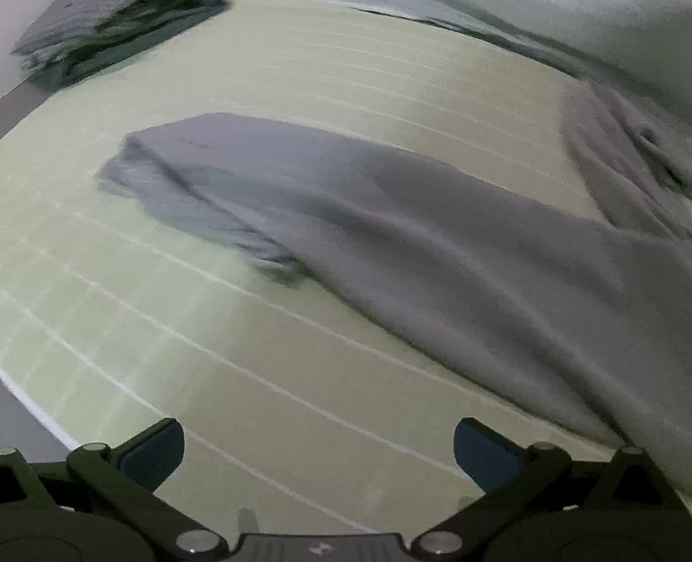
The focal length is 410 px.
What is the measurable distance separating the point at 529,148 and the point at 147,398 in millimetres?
383

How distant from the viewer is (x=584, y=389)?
223 millimetres

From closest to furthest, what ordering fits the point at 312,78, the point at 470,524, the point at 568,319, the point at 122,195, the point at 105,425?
the point at 470,524 < the point at 105,425 < the point at 568,319 < the point at 122,195 < the point at 312,78

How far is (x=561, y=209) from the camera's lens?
0.312 meters

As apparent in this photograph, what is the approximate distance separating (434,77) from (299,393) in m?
0.383

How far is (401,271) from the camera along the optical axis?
0.267m

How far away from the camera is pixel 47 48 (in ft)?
1.250

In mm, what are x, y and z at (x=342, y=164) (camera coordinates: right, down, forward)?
(-2, -93, 321)

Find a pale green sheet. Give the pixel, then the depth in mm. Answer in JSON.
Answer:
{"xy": [264, 354], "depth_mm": 231}

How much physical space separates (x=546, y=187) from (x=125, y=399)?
36.4 cm

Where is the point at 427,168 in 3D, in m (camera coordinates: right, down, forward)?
(0.065, -0.091, 0.318)

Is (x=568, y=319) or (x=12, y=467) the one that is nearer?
(x=12, y=467)

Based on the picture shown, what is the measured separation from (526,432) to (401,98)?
332 millimetres

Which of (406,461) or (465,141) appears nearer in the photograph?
(406,461)

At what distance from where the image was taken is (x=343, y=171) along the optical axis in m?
0.317

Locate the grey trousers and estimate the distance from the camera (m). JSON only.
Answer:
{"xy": [457, 266], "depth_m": 0.272}

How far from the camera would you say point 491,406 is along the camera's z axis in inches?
8.61

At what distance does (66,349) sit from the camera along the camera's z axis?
22.5 centimetres

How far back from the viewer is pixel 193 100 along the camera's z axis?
38.7cm
